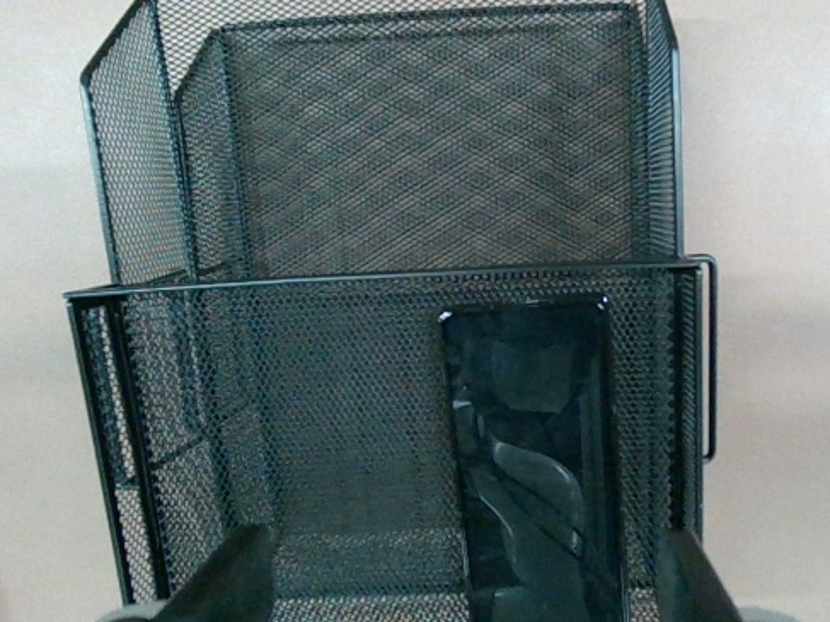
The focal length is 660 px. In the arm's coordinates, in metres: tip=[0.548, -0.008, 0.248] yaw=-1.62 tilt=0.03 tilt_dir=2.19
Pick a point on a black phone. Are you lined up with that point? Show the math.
Black phone: pixel (529, 363)
Spot straight below the gripper: (494, 412)
Gap right in the image: about 0.014 m
Gap up in the image: about 0.021 m
Image right, in the arm's axes = (cos(yaw), sin(yaw)) = (cos(-1.62), sin(-1.62)) = (-0.049, -0.999)
Image up, in the arm's axes = (-sin(yaw), cos(yaw)) = (0.999, -0.049)
Move = gap right * image right + gap up * image up = 0.014 * (-0.049, -0.999) + 0.021 * (0.999, -0.049) = (0.020, -0.015) m
New position = tip + move = (0.548, -0.008) + (0.020, -0.015) = (0.568, -0.023) m
Distance to move = sqrt(0.020^2 + (-0.015)^2) = 0.025 m
Lined up (within 0.02 m)? 0.025 >= 0.02, so no
